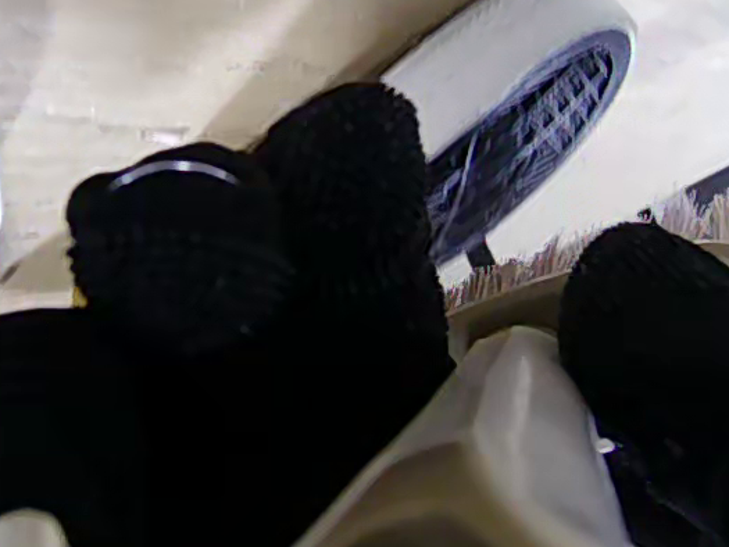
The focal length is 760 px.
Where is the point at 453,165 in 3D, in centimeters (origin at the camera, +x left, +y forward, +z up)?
(-2.4, 22.9, 3.2)

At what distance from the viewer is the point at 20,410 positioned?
53mm

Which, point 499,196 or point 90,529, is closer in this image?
point 90,529

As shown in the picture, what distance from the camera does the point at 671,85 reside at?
17.71 inches

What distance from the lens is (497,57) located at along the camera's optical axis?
0.214 metres

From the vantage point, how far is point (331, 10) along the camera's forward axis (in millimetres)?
204

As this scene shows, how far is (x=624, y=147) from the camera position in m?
0.551

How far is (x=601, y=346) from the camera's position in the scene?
0.085 metres

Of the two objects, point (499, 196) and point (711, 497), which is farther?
point (499, 196)

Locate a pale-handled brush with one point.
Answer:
[504, 308]

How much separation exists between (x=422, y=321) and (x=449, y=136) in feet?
0.475

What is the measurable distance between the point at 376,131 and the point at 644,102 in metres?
0.422

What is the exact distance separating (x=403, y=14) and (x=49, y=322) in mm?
190

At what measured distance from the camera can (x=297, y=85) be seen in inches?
9.38

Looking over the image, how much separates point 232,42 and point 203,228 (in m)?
0.145

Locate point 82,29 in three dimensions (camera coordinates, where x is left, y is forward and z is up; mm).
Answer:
(63, 158, 55)

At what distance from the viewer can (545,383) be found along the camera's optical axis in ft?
0.264
